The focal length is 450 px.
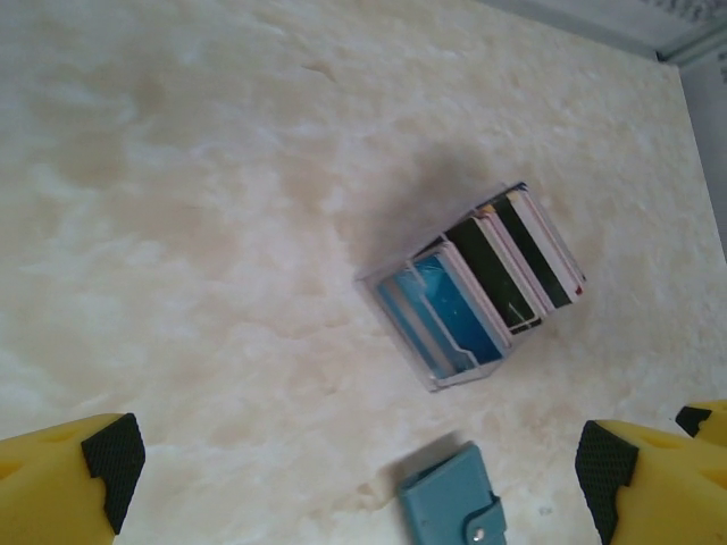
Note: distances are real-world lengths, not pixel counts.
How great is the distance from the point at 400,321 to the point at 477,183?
162mm

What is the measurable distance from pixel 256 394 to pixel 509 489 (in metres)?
0.23

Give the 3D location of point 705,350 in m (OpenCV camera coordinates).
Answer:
(0.433, 0.091, 0.546)

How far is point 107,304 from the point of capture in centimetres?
24.7

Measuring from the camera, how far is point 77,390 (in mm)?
233

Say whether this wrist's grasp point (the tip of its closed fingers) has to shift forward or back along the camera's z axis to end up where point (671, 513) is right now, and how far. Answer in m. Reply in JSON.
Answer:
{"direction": "back", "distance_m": 0.027}

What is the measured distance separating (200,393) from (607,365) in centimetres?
39.3

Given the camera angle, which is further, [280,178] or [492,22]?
[492,22]

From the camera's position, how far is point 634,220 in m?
0.52

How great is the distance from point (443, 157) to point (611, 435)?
1.109 ft

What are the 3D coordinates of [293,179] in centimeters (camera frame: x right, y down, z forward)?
(-4.4, -6.8, 31.7)

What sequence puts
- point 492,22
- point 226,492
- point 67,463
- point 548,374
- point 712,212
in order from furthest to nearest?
point 712,212, point 492,22, point 548,374, point 226,492, point 67,463

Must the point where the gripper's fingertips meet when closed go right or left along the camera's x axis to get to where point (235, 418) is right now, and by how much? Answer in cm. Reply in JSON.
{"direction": "left", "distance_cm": 7.3}

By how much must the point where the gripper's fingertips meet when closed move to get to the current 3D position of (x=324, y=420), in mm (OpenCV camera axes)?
(-22, 61, 201)

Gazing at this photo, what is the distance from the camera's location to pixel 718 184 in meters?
0.64

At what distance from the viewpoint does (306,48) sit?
342 millimetres

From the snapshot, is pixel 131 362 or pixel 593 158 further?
pixel 593 158

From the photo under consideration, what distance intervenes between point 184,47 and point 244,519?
30.2 cm

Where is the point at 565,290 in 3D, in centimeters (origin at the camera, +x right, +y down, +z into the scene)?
(14.8, 1.0, 31.6)

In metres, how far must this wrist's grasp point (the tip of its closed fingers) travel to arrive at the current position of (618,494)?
0.05

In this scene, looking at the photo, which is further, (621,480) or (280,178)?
(280,178)

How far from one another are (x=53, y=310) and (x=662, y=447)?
0.872 ft

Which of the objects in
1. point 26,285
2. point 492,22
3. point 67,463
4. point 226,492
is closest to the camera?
point 67,463

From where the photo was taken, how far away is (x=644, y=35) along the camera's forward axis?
624 mm

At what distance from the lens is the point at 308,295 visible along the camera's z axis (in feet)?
1.00

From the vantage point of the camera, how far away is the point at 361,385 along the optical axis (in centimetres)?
31.3

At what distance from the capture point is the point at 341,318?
1.034ft
